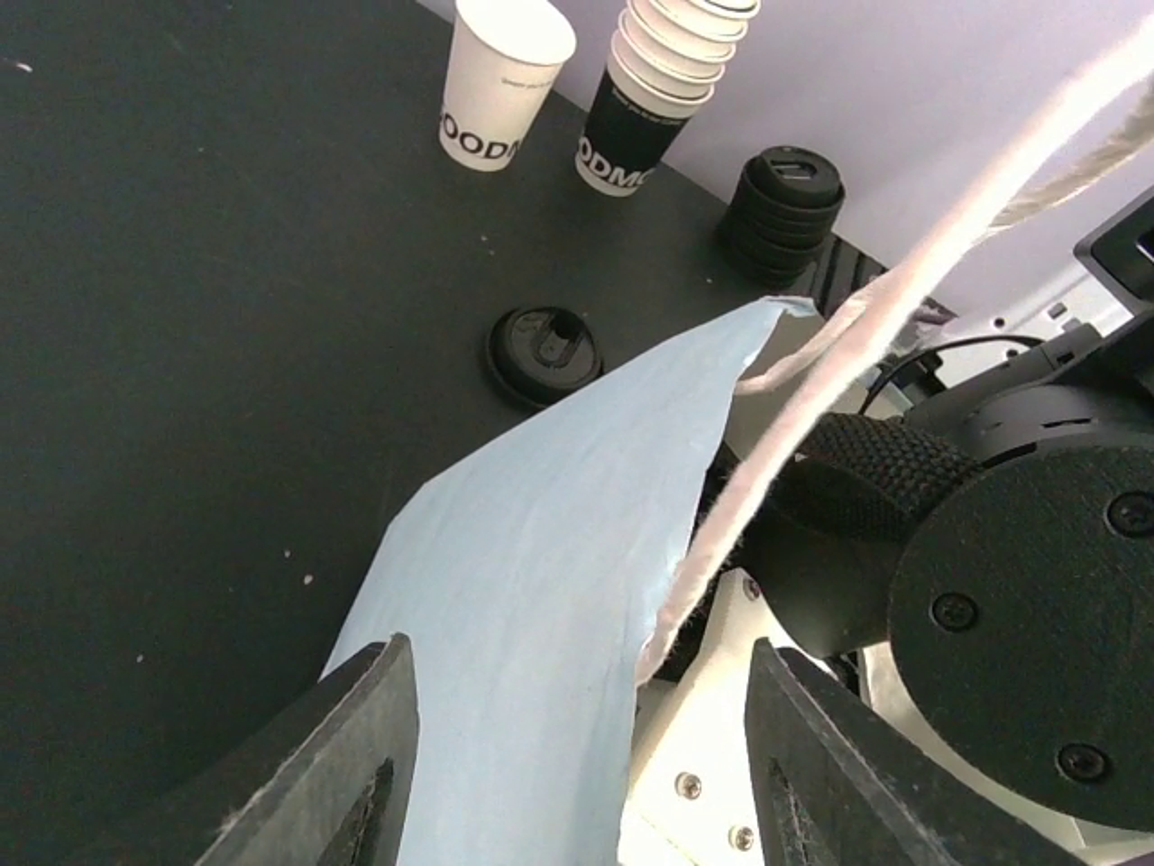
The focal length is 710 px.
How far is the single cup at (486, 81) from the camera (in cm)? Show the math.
Real size: about 7.4 cm
Endpoints: (447, 75), (548, 91)
Size in the image = sqrt((548 - 447)^2 + (91 - 75)^2) = 102 px
Depth = focal length * real size / size in the image = 710 * 7.4 / 102 = 51.5 cm
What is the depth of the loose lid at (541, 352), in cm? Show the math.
Real size: about 7.5 cm
Endpoints: (494, 376), (588, 329)
Size in the image = sqrt((588 - 494)^2 + (376 - 329)^2) = 105 px
Depth = focal length * real size / size in the image = 710 * 7.5 / 105 = 50.7 cm
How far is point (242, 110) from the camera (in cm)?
49.9
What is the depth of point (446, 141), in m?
0.554
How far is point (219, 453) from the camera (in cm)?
37.7
